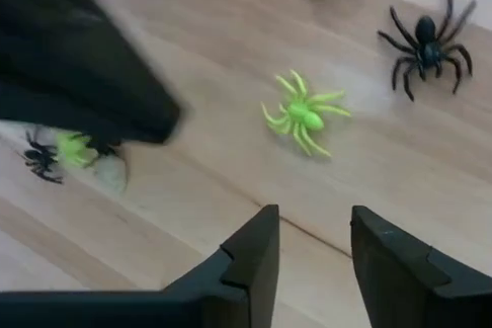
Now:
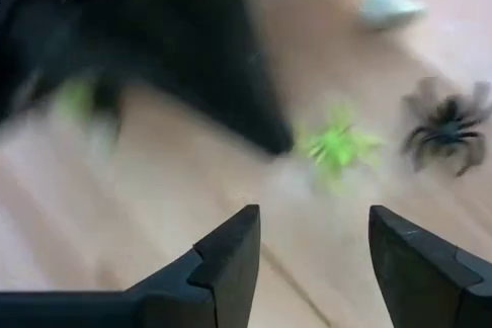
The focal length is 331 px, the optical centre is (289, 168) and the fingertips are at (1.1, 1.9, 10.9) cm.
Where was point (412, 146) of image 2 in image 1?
[398, 80]
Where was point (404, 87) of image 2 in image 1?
[373, 24]
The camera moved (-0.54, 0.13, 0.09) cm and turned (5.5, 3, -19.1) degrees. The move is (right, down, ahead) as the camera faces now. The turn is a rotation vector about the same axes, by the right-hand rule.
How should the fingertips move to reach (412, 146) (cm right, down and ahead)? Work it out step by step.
Same point in image 1: (398, 80)
Lens distortion: small
Without the rotation = (398, 80) rotated by (-5.5, -3, 19.1) degrees = (395, 150)
Disparity in x = 395 - 412 = -17 px
Pixels from centre = 395 - 289 = 106 px
Depth = (focal length * move right - pixels from centre * move ahead) / disparity = (331 * (-0.54) - 106 * 0.09) / (-17) = (-178.74 - 9.54) / (-17) = -188.28 / (-17) = 11.1 cm
Right of the camera = (x - centre x) * depth / focal length = (412 - 289) * 11.1 / 331 = 4.1 cm
Down from the camera = (y - centre y) * depth / focal length = (146 - 168) * 11.1 / 331 = -0.7 cm
From the fingertips = (right, down, depth) - fingertips = (4.1, -0.7, 11.1) - (1.1, 1.9, 10.9) = (3.0, -2.6, 0.2) cm
Between the fingers? no
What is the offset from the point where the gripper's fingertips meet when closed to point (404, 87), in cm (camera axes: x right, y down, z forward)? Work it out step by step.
Same point in image 1: (373, 24)
Lens distortion: small
Without the rotation = (373, 24) rotated by (-5.5, -3, 19.1) degrees = (388, 92)
Disparity in x = 388 - 404 = -16 px
Pixels from centre = 388 - 289 = 99 px
Depth = (focal length * move right - pixels from centre * move ahead) / disparity = (331 * (-0.54) - 99 * 0.09) / (-16) = (-178.74 - 8.91) / (-16) = -187.65 / (-16) = 11.7 cm
Right of the camera = (x - centre x) * depth / focal length = (404 - 289) * 11.7 / 331 = 4.1 cm
Down from the camera = (y - centre y) * depth / focal length = (87 - 168) * 11.7 / 331 = -2.9 cm
From the fingertips = (right, down, depth) - fingertips = (4.1, -2.9, 11.7) - (1.1, 1.9, 10.9) = (3.0, -4.8, 0.8) cm
Between the fingers? no
